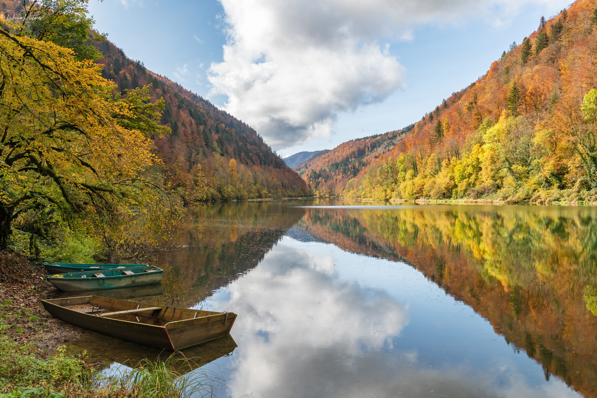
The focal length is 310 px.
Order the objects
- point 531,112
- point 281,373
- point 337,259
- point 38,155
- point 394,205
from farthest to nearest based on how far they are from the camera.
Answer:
1. point 394,205
2. point 531,112
3. point 337,259
4. point 38,155
5. point 281,373

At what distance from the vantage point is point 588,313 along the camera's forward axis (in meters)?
9.68

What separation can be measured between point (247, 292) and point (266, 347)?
5.09 metres

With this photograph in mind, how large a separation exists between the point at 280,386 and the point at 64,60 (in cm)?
870

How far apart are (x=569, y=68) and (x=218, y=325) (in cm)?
7431

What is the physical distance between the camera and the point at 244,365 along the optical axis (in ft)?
24.6

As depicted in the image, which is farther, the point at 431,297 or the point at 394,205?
the point at 394,205

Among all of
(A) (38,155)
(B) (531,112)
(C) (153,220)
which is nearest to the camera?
(A) (38,155)

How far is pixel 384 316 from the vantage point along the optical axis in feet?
34.1

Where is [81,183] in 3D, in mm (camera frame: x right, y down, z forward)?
(-7589, -534, 10961)

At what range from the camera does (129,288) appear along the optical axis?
13.6m

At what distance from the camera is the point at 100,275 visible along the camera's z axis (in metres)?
13.2

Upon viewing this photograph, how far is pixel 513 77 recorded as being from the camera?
259 feet

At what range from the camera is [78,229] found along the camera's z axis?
1253cm

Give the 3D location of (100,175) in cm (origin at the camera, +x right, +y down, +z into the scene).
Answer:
(-721, -84, 1140)

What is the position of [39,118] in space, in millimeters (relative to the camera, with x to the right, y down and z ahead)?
(-7404, -2300, 8961)

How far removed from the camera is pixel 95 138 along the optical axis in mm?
8984

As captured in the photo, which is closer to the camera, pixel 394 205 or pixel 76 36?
pixel 76 36

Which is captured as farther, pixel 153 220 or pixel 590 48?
pixel 590 48

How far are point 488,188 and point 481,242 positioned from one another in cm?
5136

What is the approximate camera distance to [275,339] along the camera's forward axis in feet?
29.1

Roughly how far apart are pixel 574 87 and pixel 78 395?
66823mm

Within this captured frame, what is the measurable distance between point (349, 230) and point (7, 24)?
2977 cm
